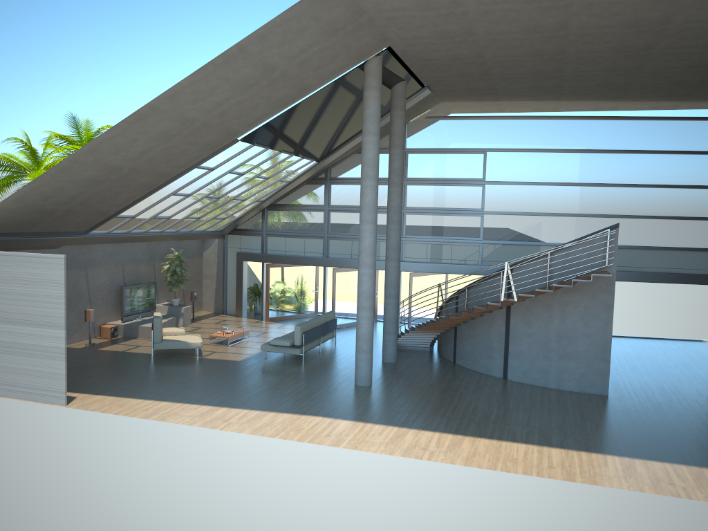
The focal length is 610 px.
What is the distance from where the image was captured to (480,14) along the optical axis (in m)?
10.5

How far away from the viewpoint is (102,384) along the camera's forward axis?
1264 centimetres

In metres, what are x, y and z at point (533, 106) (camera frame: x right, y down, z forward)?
(5.43, -4.83, 18.57)

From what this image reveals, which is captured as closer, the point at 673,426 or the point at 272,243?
the point at 673,426

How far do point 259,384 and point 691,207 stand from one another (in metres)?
13.2

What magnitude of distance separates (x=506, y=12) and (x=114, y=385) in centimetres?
1034

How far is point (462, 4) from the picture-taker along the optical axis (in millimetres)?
10047

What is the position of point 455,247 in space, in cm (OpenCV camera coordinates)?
(309, -56, 1872)

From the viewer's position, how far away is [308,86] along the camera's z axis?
12.6m

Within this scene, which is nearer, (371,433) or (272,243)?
(371,433)

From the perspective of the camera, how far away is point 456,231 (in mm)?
18680

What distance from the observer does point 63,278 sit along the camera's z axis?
11016mm

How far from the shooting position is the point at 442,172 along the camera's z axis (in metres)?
18.7

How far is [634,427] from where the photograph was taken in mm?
10942

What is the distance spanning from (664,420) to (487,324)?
4.24 m

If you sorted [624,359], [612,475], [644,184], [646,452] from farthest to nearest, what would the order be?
1. [644,184]
2. [624,359]
3. [646,452]
4. [612,475]

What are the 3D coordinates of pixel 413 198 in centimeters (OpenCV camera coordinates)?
(183, -209, 1897)

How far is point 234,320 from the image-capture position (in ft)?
68.2

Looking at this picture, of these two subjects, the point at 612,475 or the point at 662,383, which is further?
the point at 662,383

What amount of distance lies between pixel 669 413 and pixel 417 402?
4.85 m

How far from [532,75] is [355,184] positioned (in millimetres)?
6751

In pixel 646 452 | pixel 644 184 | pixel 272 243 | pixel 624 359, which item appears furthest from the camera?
pixel 272 243

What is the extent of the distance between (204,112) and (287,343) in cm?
594
